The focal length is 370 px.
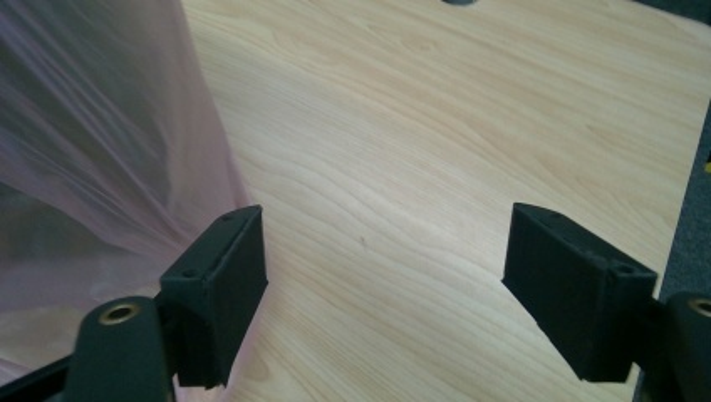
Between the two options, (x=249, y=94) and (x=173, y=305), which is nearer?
(x=173, y=305)

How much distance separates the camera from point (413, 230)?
0.26 m

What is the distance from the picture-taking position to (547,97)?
313 millimetres

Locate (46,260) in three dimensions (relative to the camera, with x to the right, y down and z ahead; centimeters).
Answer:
(-21.3, 4.1, 25.0)

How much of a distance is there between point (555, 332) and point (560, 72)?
319mm

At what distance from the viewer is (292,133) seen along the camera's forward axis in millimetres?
294

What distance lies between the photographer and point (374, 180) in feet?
0.90

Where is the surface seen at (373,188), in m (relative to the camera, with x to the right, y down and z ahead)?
(0.014, -0.009, 0.270)

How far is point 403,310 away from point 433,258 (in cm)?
4.1

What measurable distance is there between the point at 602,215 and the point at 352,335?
197 mm

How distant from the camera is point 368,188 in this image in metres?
0.27

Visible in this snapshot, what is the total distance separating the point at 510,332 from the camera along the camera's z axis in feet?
0.73

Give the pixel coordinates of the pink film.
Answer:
(91, 151)

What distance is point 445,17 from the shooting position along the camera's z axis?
362mm

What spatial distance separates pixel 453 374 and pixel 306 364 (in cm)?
8.7

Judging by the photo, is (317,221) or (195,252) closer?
(195,252)

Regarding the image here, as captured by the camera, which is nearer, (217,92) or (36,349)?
(36,349)

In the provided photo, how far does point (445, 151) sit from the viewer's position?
28.6 cm
